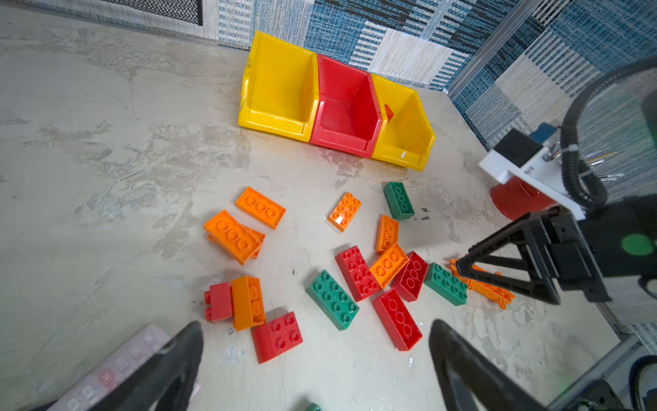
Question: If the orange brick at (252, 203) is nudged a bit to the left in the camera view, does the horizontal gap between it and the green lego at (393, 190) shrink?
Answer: No.

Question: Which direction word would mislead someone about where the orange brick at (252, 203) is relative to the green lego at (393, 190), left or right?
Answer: Right.

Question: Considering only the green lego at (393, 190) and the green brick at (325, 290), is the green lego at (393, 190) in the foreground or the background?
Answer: The background.

